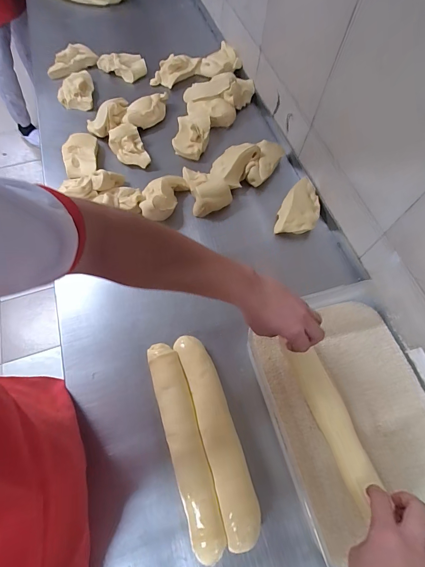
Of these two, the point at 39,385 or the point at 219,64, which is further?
the point at 219,64

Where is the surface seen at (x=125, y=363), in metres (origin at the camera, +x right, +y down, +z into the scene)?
(-0.164, 0.148, 0.594)

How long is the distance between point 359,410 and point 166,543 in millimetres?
370

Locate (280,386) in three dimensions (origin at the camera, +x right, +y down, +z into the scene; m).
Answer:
(0.121, 0.182, 0.578)

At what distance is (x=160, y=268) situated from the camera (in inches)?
15.03

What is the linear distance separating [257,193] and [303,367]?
1.337 feet

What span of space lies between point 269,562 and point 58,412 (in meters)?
0.371

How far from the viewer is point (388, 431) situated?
55.9 cm

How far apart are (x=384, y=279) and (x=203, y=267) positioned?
1.328ft

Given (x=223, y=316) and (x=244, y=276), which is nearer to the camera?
(x=244, y=276)

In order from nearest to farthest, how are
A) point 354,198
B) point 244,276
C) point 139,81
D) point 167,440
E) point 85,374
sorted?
point 244,276
point 167,440
point 85,374
point 354,198
point 139,81

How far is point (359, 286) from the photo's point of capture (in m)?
0.591

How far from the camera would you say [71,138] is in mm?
762

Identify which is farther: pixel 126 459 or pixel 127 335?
pixel 127 335

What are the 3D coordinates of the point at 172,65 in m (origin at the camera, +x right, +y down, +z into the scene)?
(-0.118, -0.645, 0.886)

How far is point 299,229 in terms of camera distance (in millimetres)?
692

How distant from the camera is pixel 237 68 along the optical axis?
3.041 feet

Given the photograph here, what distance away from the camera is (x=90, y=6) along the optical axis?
3.736ft

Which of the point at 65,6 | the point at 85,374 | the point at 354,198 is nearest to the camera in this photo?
the point at 85,374

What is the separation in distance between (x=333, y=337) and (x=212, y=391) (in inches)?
10.15

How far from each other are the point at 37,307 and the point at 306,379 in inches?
54.24

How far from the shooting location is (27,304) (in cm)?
148.9

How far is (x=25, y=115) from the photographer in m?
1.886
